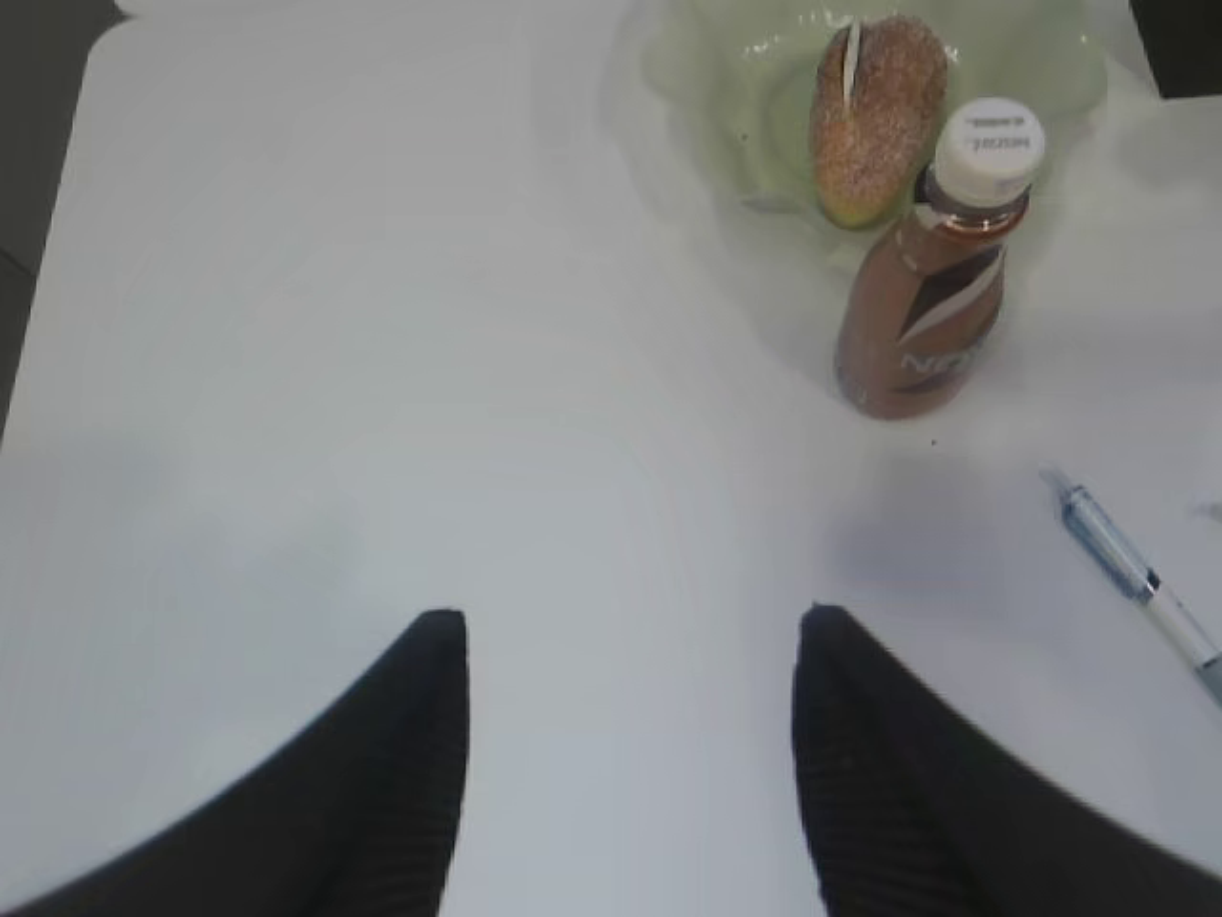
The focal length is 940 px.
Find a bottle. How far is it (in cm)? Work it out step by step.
Location: (927, 287)
Edge pixels: (888, 231), (1004, 289)
Apparent size = √((1004 − 888)² + (289 − 231)²) = 130 px
True size ≈ 4.9 cm
Depth = focal length × true size ÷ apparent size = 940 × 4.9 ÷ 130 = 35.4 cm
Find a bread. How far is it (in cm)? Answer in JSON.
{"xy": [867, 142], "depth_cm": 43.8}
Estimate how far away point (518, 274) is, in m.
0.485
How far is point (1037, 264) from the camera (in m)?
0.464
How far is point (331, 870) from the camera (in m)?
0.067
